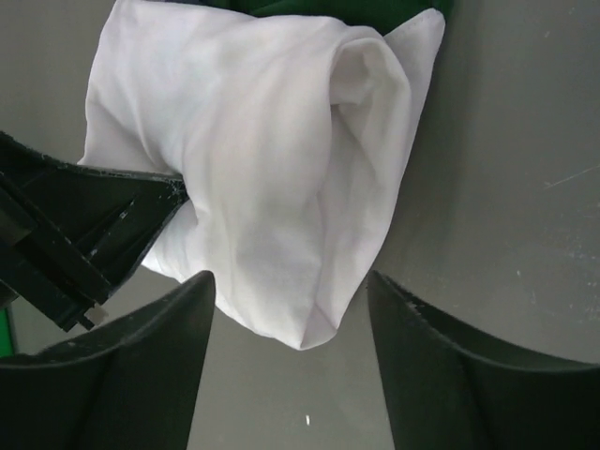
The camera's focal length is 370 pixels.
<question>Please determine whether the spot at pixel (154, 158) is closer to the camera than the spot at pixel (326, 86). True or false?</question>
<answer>false</answer>
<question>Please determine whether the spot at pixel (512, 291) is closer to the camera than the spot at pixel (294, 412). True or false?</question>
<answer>true</answer>
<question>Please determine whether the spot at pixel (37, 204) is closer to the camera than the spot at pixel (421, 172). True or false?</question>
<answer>true</answer>
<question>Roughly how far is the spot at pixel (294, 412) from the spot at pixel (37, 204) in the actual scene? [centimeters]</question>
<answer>20.4 centimeters</answer>
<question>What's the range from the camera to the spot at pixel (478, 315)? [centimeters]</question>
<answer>18.8 centimeters</answer>
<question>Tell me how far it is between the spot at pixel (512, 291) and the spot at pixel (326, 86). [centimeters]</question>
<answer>13.2 centimeters</answer>
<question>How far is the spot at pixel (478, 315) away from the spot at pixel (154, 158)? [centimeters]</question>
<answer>20.3 centimeters</answer>
